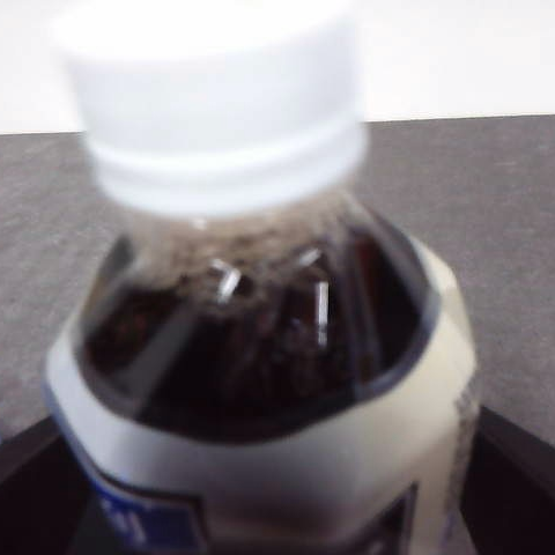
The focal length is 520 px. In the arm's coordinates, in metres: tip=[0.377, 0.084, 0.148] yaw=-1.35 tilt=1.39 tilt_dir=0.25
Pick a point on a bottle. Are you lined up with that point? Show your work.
Bottle: pixel (260, 367)
Where the gripper would land if it went straight down: (275, 400)
Error right in the image ≈ 0.006 m, after correcting for the viewing angle (in raw pixels, the point is left of the landing spot)
Error up in the image ≈ -0.038 m, after correcting for the viewing angle (in raw pixels, the point is above the landing spot)
Image right, in the arm's axes = (cos(yaw), sin(yaw)) = (cos(-1.35), sin(-1.35)) = (0.219, -0.976)
Image up, in the arm's axes = (-sin(yaw), cos(yaw)) = (0.976, 0.219)
Move = error right · image right + error up · image up = 0.006 · (0.219, -0.976) + (-0.038) · (0.976, 0.219) = (-0.036, -0.014) m
Goal = tip + move = (0.377, 0.084) + (-0.036, -0.014) = (0.341, 0.070) m
Distance to move = √((-0.036)² + (-0.014)²) = 0.039 m
Lined up (within 0.02 m)? 0.039 ≥ 0.02, so no
